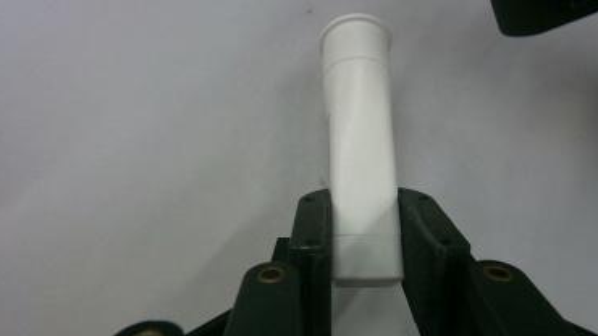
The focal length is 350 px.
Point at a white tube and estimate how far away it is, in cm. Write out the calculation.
Position in the image: (361, 162)
Edges: (330, 151), (393, 148)
Size in pixels = sqrt((393 - 330)^2 + (151 - 148)^2) = 63 px
Physical size ≈ 1.7 cm
Depth = focal length * physical size / size in pixels = 350 * 1.7 / 63 = 9.4 cm
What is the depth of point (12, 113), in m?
0.14
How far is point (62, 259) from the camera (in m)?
0.12
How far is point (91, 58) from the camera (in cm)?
15.9
